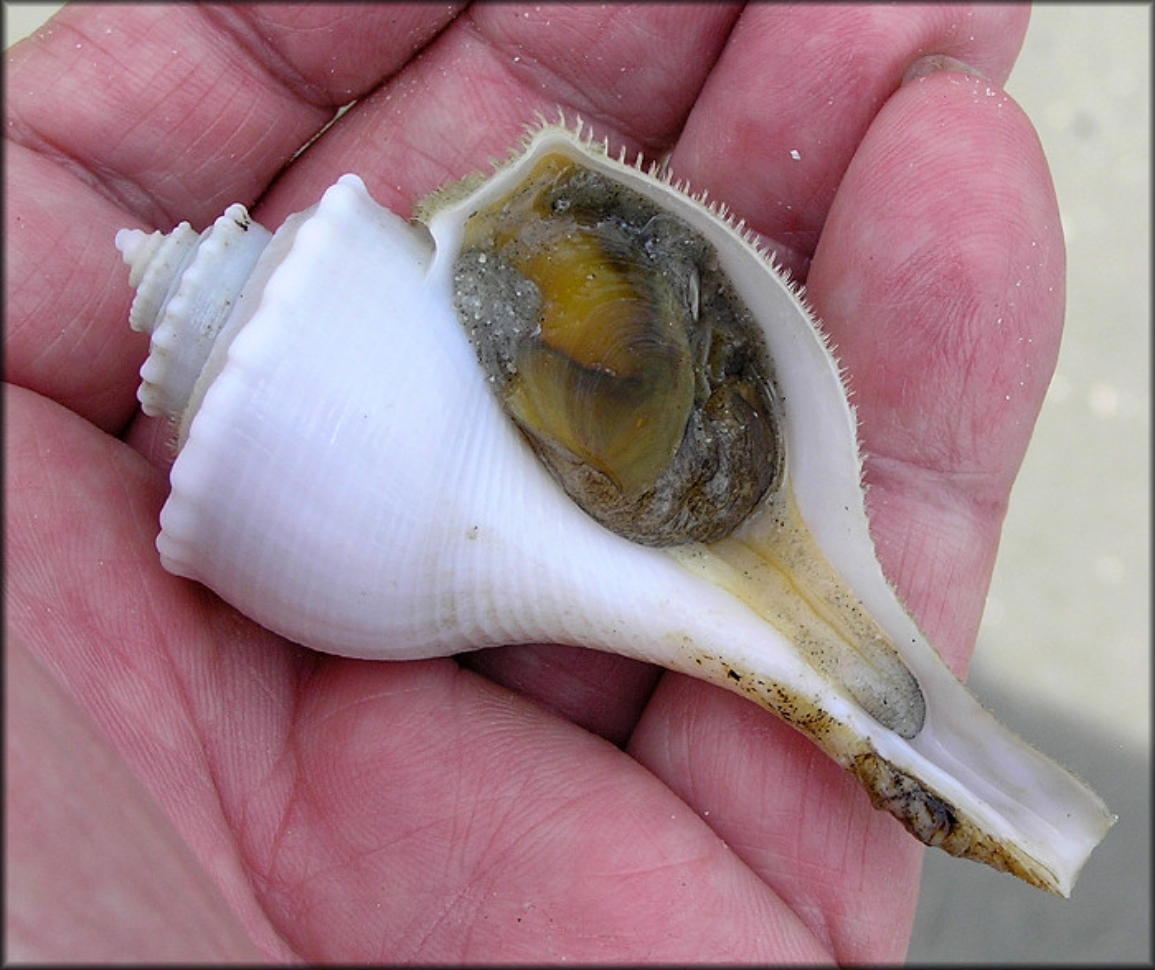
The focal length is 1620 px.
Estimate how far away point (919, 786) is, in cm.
13.1
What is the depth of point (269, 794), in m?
0.133
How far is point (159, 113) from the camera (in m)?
0.152
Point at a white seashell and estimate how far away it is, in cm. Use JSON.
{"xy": [497, 548], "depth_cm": 13.2}
